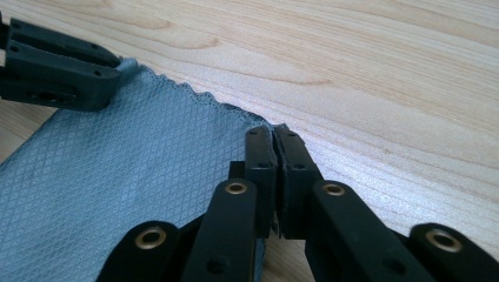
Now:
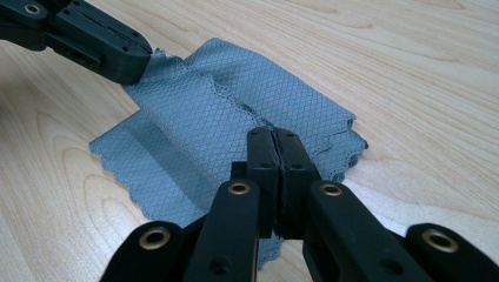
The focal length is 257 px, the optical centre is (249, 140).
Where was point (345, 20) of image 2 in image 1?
[179, 37]
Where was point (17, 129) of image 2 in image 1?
out of view
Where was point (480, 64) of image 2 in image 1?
[357, 82]
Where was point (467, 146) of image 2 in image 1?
hidden
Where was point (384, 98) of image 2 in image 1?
hidden
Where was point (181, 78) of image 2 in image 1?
moved
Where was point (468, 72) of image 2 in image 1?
[343, 99]
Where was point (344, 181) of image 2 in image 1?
out of view
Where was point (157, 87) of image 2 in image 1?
moved
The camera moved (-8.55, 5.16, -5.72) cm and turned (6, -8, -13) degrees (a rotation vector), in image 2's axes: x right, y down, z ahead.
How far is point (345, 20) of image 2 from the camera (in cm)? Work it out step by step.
Same point in image 1: (179, 37)
Lens distortion: small
Without the rotation = (179, 37) rotated by (-6, 8, 13) degrees = (238, 60)
Disparity in x = 238 - 345 = -107 px
Pixels from centre = 238 - 249 = -11 px
Depth = (focal length * move right - pixels from centre * move ahead) / disparity = (257 * (-8.55) - (-11) * (-5.72)) / (-107) = (-2197.35 - 62.92) / (-107) = -2260.27 / (-107) = 21.1 cm
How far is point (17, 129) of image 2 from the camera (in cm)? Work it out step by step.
Same point in image 1: out of view, so can't triangulate
Estimated depth ≈ 18.0 cm
